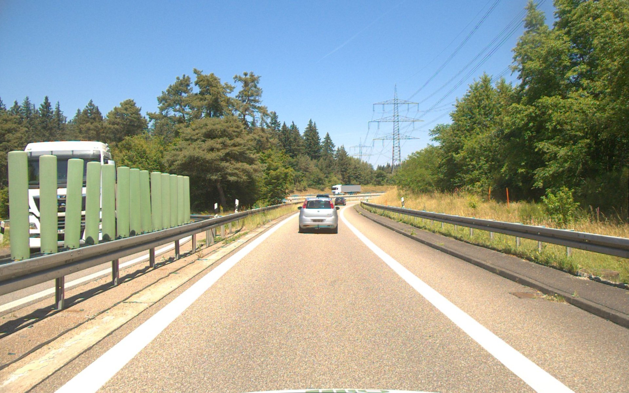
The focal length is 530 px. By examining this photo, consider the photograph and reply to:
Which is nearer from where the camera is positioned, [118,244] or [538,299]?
[538,299]

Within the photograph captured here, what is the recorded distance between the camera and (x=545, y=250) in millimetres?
11289

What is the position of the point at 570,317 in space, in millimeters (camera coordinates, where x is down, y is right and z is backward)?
(1534, 3246, -6851)

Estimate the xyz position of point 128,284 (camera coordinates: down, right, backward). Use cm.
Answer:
(147, -323, -895)

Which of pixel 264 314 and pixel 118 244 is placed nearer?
pixel 264 314

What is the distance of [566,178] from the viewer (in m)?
25.6

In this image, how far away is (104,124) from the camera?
7795 centimetres

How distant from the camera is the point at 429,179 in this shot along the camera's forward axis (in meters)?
52.6

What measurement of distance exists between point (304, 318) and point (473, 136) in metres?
37.5

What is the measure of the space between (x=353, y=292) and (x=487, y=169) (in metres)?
35.0

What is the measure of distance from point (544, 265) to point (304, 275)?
16.1 feet

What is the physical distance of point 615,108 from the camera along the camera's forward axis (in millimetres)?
24160

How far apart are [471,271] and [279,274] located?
3986 millimetres

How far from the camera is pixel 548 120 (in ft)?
92.7

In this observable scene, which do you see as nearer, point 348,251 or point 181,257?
point 181,257

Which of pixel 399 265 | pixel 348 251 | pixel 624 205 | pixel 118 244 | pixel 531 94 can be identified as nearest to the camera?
pixel 118 244

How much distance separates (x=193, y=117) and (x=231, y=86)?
676 cm

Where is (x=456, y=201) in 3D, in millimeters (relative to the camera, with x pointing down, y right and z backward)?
(539, 9042, -34867)

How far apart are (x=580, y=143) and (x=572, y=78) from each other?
18.3 ft

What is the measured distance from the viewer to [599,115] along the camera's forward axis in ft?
77.4

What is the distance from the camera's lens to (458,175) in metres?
46.0

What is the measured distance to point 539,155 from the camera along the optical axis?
95.1 feet

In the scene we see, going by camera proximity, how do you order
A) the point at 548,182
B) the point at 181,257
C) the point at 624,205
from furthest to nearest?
the point at 548,182 → the point at 624,205 → the point at 181,257
